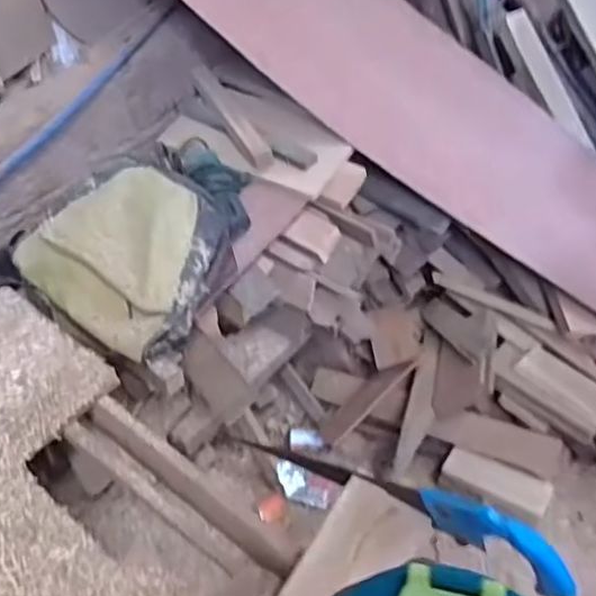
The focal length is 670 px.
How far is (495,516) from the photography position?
75.6 centimetres

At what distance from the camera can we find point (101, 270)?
1.17 metres

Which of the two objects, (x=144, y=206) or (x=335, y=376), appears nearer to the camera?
(x=144, y=206)

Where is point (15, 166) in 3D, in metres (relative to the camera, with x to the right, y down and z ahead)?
(-0.578, -0.268, 1.302)

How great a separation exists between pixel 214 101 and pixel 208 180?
28.3 centimetres

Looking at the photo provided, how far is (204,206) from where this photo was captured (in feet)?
4.01

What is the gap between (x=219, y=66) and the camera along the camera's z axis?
1.49 m

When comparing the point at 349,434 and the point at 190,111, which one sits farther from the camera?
the point at 349,434

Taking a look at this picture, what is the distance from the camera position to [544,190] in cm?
186.7

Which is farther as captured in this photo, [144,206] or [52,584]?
[144,206]

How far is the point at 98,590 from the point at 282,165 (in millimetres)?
926

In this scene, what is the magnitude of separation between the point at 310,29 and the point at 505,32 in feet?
1.86

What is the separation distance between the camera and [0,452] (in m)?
0.94

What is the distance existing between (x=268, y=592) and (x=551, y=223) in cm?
140.9

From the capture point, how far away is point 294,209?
1.44 m

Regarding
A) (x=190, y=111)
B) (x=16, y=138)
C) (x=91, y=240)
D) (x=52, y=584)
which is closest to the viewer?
(x=52, y=584)

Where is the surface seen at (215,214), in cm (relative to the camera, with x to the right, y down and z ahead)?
(-15.7, -15.8, 122.6)

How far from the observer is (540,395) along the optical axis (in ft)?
4.99

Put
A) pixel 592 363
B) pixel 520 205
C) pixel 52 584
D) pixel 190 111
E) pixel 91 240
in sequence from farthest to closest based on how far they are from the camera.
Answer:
1. pixel 520 205
2. pixel 592 363
3. pixel 190 111
4. pixel 91 240
5. pixel 52 584

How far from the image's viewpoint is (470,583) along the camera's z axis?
187 mm

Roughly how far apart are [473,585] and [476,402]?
1.49 m

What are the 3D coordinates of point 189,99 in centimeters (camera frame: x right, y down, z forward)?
(-26.8, -48.6, 158.6)

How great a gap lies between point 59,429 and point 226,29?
1031 millimetres
